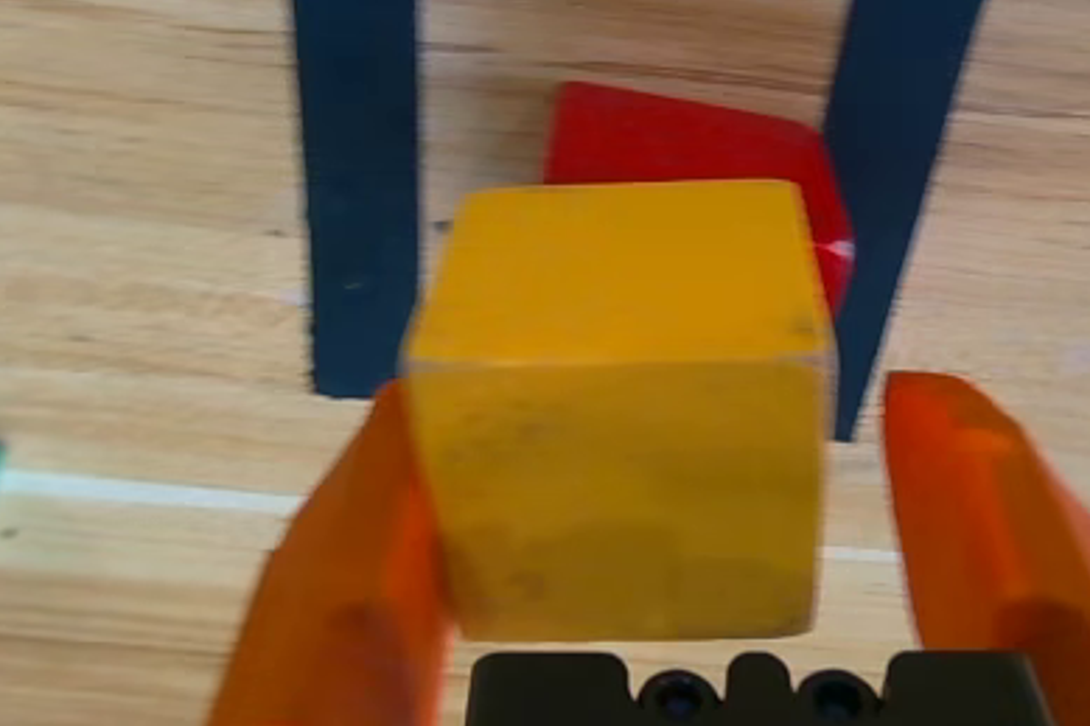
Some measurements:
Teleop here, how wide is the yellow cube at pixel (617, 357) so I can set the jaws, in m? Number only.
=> 0.040
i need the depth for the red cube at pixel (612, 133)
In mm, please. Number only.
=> 159
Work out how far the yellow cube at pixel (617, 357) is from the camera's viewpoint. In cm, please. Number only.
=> 10.3
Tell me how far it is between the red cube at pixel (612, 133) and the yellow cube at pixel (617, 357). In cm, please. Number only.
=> 6.5
